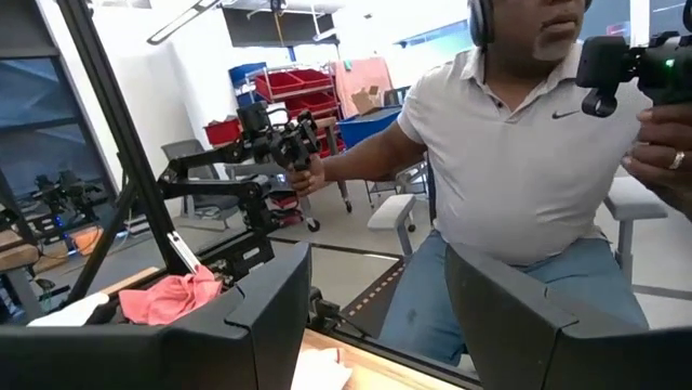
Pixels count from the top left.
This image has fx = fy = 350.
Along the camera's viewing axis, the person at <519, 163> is 25.5 inches out.
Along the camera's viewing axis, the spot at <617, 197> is 29.8 inches out.
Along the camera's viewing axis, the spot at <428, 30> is 181.4 inches out.
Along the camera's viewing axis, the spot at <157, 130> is 153.3 inches out.
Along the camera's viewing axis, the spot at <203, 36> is 158.4 inches out.
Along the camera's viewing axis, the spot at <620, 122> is 22.6 inches out.
